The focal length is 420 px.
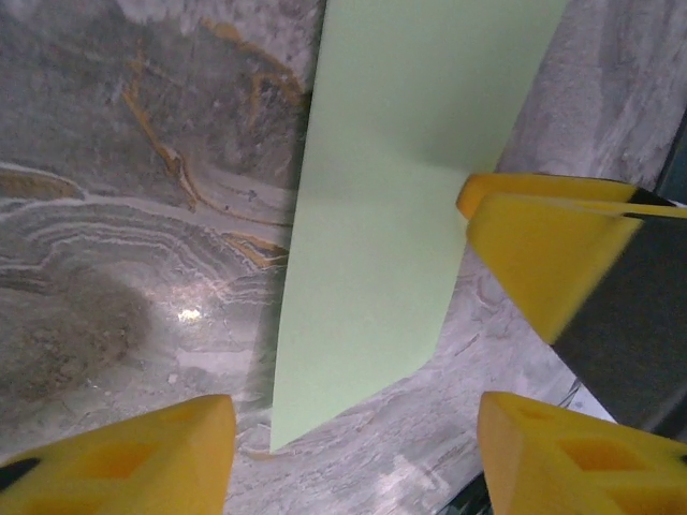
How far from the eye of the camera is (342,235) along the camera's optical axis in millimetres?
126

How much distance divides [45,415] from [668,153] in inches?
19.75

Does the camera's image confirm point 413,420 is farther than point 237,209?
Yes

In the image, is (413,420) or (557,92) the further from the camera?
(413,420)

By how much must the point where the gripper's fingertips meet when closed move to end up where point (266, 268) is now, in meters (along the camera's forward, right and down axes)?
(0.018, -0.023, -0.032)

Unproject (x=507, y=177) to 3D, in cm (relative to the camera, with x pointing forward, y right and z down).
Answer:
(15.9, 6.0, -3.0)

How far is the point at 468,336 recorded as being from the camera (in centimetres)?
23.7

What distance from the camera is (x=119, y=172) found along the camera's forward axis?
0.250ft

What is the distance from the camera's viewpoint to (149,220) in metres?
0.08

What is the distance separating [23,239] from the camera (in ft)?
0.23

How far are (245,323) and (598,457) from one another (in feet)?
0.28

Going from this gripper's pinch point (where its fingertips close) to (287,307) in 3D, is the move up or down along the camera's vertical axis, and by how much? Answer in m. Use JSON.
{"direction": "up", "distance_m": 0.021}

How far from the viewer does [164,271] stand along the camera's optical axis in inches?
3.59

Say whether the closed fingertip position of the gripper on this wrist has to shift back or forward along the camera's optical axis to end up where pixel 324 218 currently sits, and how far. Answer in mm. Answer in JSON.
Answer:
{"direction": "forward", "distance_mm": 25}

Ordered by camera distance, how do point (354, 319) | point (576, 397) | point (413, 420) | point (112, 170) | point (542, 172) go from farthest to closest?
point (576, 397), point (413, 420), point (542, 172), point (354, 319), point (112, 170)

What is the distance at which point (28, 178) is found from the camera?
67mm

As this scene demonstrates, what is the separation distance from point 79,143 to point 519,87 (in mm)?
149

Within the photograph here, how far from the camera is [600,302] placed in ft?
0.32

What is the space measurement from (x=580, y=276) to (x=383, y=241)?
0.06 meters

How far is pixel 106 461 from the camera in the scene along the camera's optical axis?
0.07m

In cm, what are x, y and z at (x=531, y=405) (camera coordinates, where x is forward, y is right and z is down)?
(8.2, 3.6, 2.9)

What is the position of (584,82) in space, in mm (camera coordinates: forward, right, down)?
(199, 112, -84)

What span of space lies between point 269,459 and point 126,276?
0.319 ft

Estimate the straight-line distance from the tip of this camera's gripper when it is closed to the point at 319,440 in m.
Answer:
0.09

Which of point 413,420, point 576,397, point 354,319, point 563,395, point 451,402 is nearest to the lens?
point 354,319

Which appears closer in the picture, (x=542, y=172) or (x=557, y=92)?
(x=557, y=92)

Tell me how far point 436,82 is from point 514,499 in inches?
4.27
